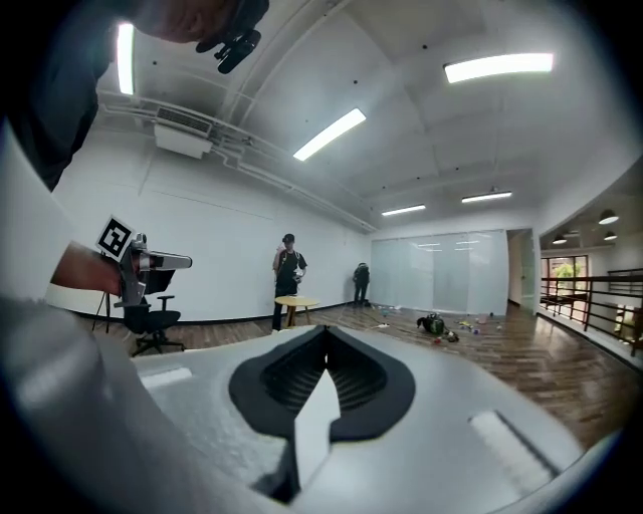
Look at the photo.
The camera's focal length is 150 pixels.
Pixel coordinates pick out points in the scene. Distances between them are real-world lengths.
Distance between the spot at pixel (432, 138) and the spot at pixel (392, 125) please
0.85 meters
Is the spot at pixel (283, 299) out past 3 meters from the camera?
No
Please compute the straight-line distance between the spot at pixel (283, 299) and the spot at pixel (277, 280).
0.53 meters
